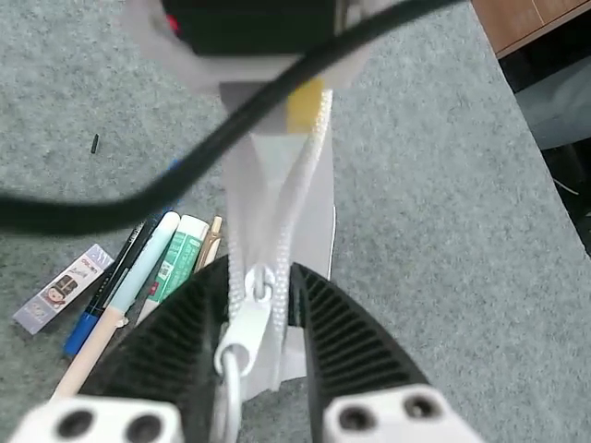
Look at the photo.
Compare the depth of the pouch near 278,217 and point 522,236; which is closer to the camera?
It's the pouch near 278,217.
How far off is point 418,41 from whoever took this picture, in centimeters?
It's roughly 38.8 cm from the lens.
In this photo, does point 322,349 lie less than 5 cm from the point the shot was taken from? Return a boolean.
False
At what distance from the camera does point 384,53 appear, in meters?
Its depth is about 0.371 m.
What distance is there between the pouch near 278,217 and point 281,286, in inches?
0.8 in or so.
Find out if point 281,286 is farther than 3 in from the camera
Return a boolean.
True
